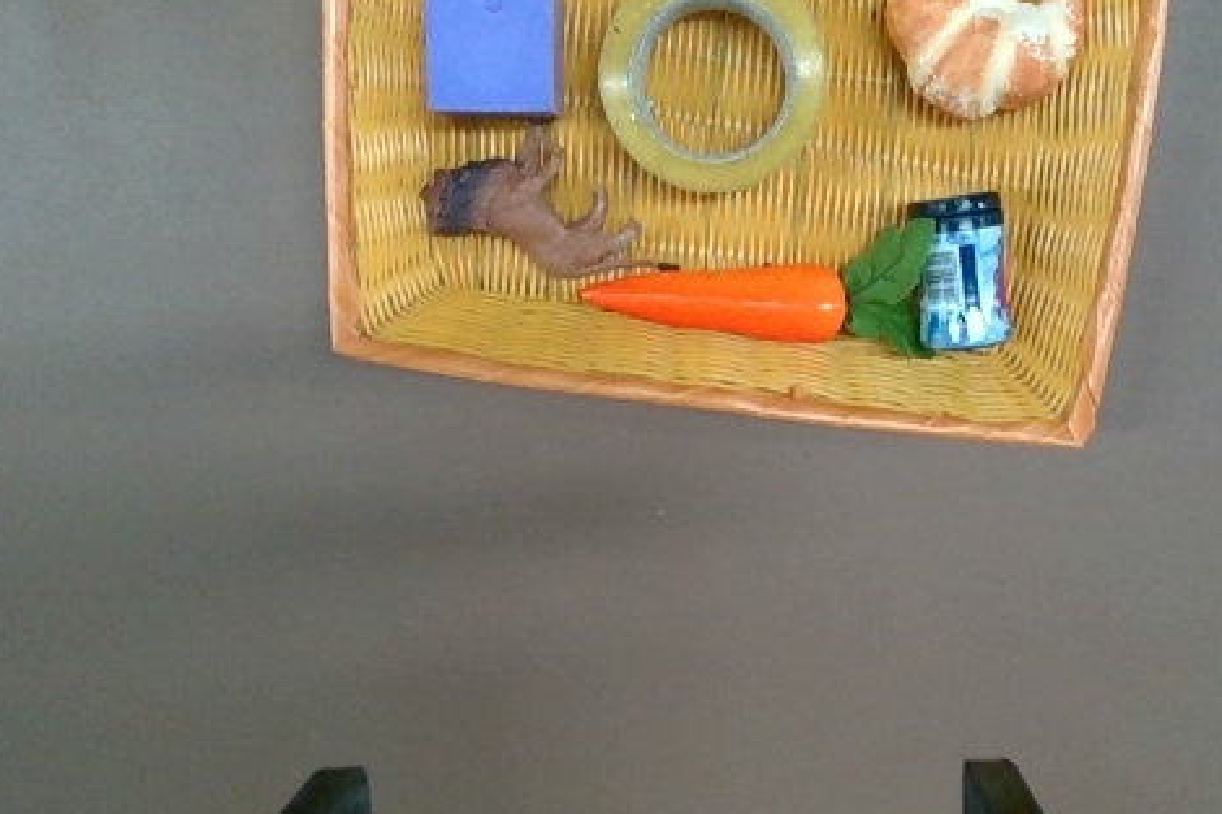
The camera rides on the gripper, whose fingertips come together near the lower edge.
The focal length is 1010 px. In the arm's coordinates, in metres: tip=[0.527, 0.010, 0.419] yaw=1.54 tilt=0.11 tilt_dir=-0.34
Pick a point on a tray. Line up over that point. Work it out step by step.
Tray: pixel (731, 388)
Going straight down, the gripper lands at: (731, 373)
Gap right in the image ≈ 0.000 m
Gap up in the image ≈ -0.007 m
Image right, in the arm's axes = (cos(yaw), sin(yaw)) = (cos(1.54), sin(1.54)) = (0.031, 1.000)
Image up, in the arm's axes = (-sin(yaw), cos(yaw)) = (-1.000, 0.031)
Move = gap right · image right + gap up · image up = 0.000 · (0.031, 1.000) + (-0.007) · (-1.000, 0.031) = (0.007, 0.000) m
New position = tip + move = (0.527, 0.010) + (0.007, 0.000) = (0.534, 0.010) m
Length of the move = √(0.007² + 0.000²) = 0.007 m
Lined up before the move (within 0.02 m)? 0.007 < 0.02, so yes
